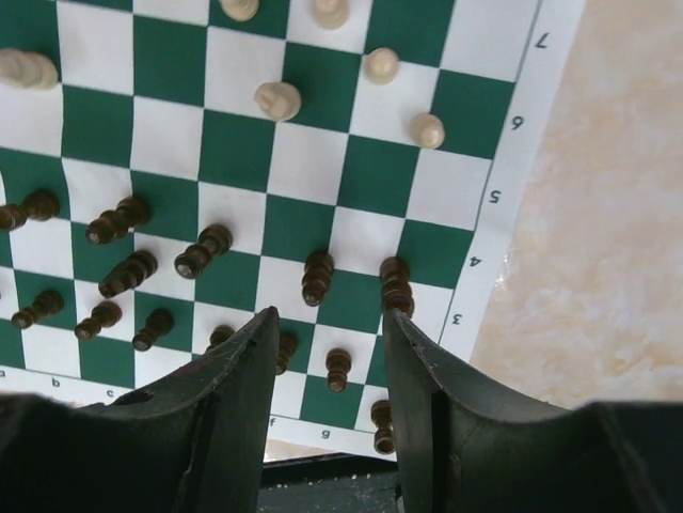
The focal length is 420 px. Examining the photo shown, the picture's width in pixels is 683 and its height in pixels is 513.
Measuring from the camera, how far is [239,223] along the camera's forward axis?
0.23 metres

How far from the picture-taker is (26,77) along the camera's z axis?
19.3 cm

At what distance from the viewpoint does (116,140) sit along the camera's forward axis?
0.22 meters

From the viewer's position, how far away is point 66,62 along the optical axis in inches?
8.13

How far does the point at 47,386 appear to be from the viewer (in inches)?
11.05

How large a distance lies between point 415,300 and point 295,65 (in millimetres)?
140

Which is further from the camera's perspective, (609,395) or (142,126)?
(609,395)

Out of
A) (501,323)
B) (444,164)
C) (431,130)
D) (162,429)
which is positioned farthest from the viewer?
(501,323)

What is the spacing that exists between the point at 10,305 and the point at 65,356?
4.6 centimetres

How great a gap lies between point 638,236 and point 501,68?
0.12 meters

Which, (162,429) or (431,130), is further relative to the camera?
(431,130)

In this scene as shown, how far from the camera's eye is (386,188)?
0.717 ft

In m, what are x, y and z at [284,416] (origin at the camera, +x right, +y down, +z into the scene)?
(-0.038, 0.104, 0.277)

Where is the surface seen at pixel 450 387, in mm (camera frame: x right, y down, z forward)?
(21, 25, 80)

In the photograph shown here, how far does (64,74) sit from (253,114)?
0.320 ft

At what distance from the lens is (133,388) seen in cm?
27.7

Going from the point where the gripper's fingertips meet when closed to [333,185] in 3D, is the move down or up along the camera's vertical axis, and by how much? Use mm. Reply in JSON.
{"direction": "up", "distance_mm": 59}

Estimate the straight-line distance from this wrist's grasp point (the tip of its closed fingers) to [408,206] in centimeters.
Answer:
9.5

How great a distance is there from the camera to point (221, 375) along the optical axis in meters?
0.09

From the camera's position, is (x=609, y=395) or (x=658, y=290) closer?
(x=658, y=290)

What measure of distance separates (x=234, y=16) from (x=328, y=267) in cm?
12.8

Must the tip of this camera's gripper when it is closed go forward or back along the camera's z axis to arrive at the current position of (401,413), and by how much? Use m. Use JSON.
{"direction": "back", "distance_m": 0.043}

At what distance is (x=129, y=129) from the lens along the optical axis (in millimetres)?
216

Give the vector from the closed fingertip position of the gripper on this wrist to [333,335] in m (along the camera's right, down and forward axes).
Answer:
(-0.001, 0.025, 0.104)

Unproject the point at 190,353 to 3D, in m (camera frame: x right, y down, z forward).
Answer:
(-0.095, 0.059, 0.264)

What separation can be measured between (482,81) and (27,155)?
0.24 metres

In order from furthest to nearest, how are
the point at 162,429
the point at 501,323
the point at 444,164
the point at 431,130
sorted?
the point at 501,323 → the point at 444,164 → the point at 431,130 → the point at 162,429
